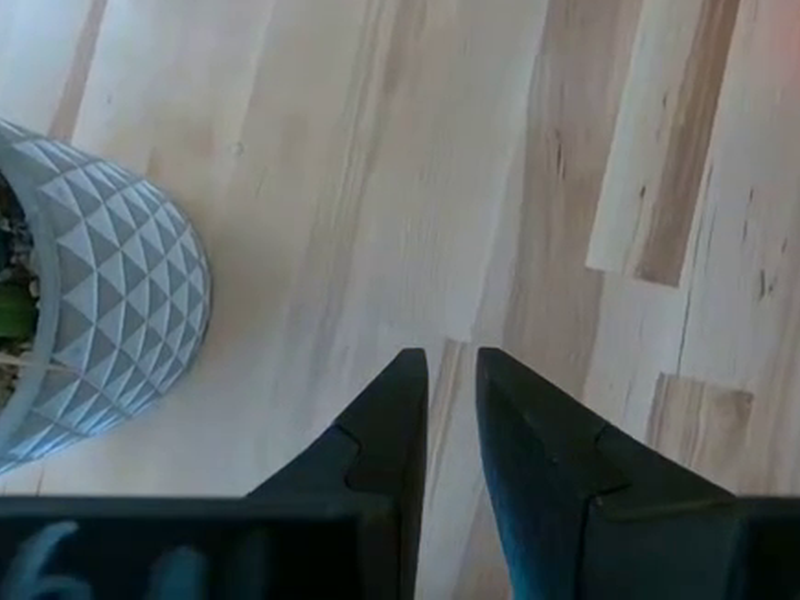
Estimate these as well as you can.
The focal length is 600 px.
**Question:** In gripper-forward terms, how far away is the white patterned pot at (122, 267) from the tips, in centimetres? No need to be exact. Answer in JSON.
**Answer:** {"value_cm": 10}

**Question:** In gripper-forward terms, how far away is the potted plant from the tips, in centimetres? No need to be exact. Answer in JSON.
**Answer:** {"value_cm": 7}

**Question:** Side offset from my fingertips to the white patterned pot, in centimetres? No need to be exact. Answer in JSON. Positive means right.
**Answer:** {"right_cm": -11}

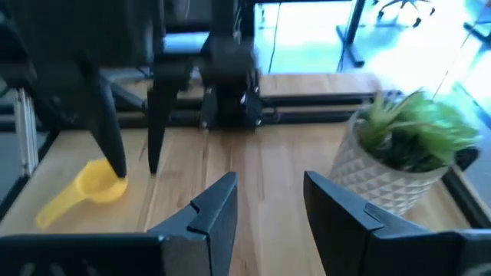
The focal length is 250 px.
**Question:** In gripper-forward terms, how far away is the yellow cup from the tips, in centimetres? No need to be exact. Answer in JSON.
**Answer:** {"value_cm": 25}

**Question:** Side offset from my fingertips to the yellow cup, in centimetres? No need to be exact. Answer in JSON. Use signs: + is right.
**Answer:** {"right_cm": -26}

